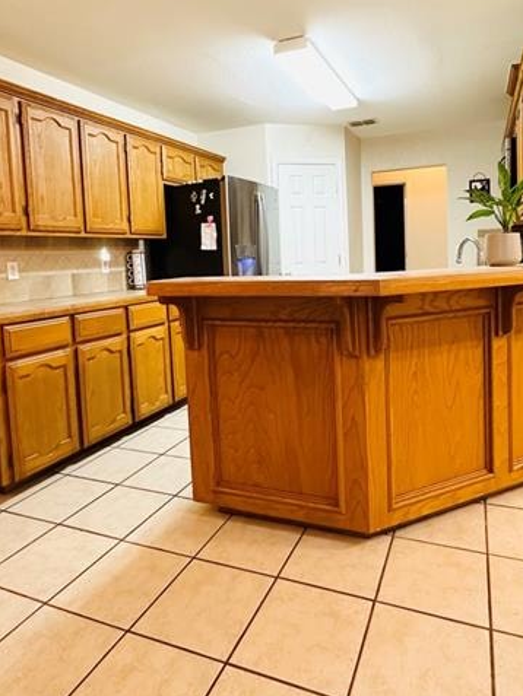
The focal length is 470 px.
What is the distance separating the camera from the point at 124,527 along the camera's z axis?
219 centimetres

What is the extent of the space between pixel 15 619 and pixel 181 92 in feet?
11.6

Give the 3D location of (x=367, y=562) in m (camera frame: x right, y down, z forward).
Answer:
(0.39, 0.75, 1.79)

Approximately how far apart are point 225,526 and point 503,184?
1991 mm

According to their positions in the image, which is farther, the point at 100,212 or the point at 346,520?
the point at 100,212

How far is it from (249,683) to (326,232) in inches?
166

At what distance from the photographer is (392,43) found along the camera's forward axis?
9.07 feet

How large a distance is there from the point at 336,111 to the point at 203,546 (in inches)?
152

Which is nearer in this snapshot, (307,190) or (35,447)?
(35,447)

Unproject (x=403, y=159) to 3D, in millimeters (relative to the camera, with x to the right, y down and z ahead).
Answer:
(1707, -2262, 5161)

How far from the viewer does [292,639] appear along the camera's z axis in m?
1.50

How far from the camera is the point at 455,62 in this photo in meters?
3.06

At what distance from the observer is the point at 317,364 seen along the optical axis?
1.79m

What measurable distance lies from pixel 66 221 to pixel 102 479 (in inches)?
63.8

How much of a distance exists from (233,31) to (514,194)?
6.28ft

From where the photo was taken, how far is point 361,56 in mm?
2980

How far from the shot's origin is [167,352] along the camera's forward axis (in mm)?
3577

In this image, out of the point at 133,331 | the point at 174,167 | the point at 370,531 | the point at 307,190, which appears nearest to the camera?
the point at 370,531

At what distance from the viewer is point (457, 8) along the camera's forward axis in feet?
7.64

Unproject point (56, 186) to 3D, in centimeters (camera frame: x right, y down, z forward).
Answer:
(-129, -105, 296)

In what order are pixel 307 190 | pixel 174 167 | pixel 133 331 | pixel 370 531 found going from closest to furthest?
1. pixel 370 531
2. pixel 133 331
3. pixel 174 167
4. pixel 307 190

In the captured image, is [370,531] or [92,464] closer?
[370,531]

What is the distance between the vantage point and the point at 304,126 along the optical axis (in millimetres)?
4603
